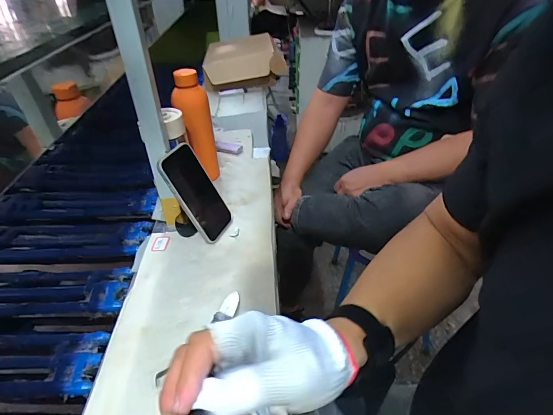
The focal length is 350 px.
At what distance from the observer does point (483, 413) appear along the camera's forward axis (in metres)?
0.253

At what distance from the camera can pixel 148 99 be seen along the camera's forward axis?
54.0 cm

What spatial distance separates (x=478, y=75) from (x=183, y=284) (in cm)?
66.4

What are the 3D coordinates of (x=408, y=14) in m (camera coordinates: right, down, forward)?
(0.274, -0.402, 0.773)

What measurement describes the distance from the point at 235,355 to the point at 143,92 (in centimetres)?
43.3

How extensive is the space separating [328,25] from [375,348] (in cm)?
184.5

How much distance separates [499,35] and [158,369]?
769mm

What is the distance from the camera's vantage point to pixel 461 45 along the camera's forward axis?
0.715 metres

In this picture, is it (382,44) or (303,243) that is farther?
(303,243)

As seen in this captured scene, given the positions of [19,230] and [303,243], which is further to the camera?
[303,243]

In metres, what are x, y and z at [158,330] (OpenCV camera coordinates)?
(-0.157, 0.164, 0.459)

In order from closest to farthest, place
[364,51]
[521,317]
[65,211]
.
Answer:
[521,317] → [65,211] → [364,51]

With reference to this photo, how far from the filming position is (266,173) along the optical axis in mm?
797

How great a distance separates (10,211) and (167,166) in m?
0.489

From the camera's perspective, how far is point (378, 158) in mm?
926

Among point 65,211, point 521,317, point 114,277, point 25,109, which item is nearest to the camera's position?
point 521,317

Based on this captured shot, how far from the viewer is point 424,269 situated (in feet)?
1.228

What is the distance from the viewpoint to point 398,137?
873mm

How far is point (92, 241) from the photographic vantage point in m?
0.711

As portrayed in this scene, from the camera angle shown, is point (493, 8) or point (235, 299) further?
point (493, 8)

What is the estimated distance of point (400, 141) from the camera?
0.871 m

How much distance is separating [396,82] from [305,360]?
744 millimetres

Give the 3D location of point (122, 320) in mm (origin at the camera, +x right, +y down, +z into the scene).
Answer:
(-213, 155, 473)
